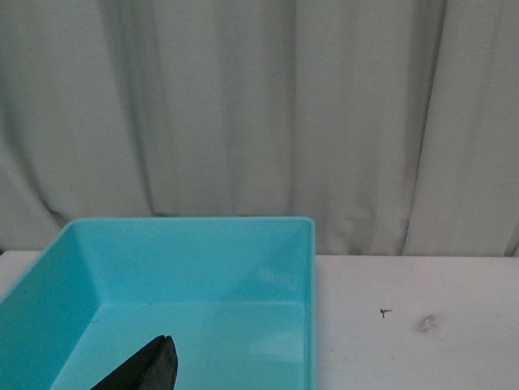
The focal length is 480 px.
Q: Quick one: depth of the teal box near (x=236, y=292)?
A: around 51.5 cm
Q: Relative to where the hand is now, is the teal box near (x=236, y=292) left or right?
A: left
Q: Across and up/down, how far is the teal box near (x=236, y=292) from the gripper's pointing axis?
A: left by 9.6 cm, down by 23.8 cm
